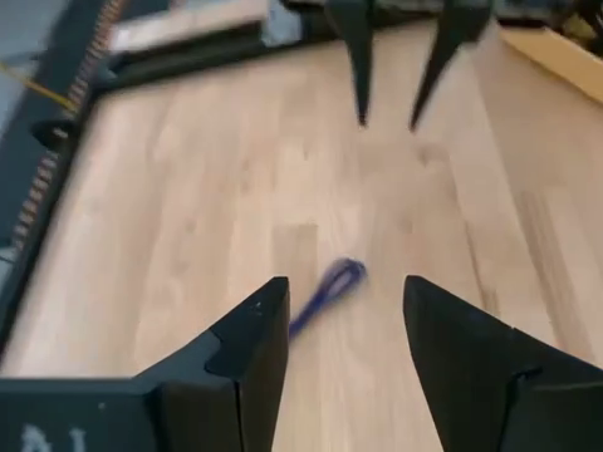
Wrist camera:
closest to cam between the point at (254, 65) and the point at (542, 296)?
The point at (542, 296)

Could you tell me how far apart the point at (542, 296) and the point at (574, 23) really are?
~31.1 centimetres

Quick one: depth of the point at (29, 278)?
~48.3 centimetres

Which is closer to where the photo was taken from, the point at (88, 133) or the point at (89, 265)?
The point at (89, 265)

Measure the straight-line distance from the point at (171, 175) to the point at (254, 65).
~19.9 centimetres

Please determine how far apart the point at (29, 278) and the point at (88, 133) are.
~23.2 centimetres

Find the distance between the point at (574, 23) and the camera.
~42.7 centimetres

